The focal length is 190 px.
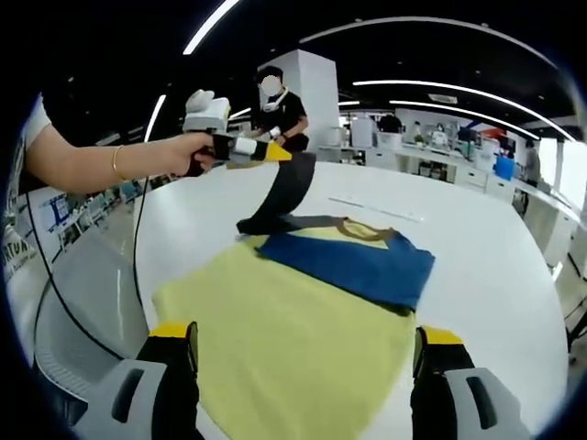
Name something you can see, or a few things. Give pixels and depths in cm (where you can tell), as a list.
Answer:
- dark grey sleeve [284, 192]: 32.2 cm
- yellow T-shirt [293, 335]: 20.8 cm
- white table [500, 266]
- person [277, 103]: 132.8 cm
- thin white strip [378, 209]: 50.9 cm

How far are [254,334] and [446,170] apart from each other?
200.22 inches

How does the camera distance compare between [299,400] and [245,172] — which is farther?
[245,172]

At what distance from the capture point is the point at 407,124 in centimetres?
469.0

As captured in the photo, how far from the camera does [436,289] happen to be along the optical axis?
240mm

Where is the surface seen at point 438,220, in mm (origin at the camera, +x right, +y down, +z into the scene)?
(369, -43, 432)

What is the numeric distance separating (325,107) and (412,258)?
3.197 m

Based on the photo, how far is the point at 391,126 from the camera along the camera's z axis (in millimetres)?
3585

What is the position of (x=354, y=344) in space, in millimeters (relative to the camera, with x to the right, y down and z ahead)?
(59, 122, 190)

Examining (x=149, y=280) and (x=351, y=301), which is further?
(x=149, y=280)

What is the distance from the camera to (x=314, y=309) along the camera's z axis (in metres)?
0.242

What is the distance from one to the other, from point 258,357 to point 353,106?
22.439 feet

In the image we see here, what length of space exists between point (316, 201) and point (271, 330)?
17.51 inches

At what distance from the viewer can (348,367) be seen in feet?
0.542

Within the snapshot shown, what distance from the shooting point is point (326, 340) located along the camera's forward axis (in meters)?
0.199

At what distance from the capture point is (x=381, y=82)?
11.882 ft

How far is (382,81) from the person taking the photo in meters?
3.515

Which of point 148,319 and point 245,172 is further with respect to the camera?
point 245,172
